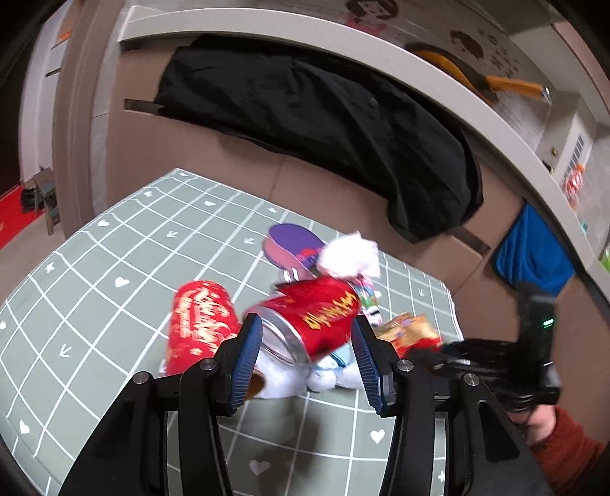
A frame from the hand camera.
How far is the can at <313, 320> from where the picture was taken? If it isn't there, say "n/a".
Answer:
The camera is 16.0 cm from the can at <313, 320>.
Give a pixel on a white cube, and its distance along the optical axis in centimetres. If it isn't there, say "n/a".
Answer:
n/a
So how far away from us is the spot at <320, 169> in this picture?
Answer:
Depth: 37.0 cm.
